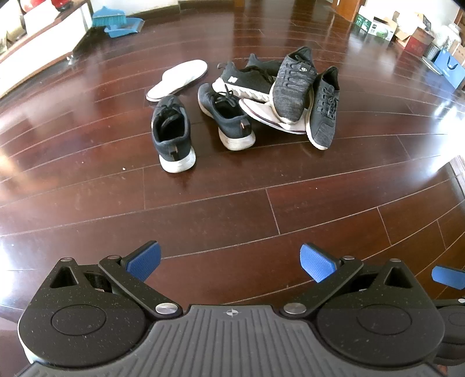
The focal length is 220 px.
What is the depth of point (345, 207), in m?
0.505
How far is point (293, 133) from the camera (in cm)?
59.7
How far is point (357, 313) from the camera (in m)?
0.055
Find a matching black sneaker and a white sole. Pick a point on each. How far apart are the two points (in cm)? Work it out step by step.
Matching black sneaker: pixel (320, 122), depth ≈ 53.3 cm
White sole: pixel (171, 166), depth ≈ 49.9 cm
Offset across the image ≈ 40.1 cm
Depth offset = 53.3 − 49.9 = 3.4 cm
Total distance = √(offset across the image² + depth offset²) = √(40.1² + 3.4²) = 40.2 cm
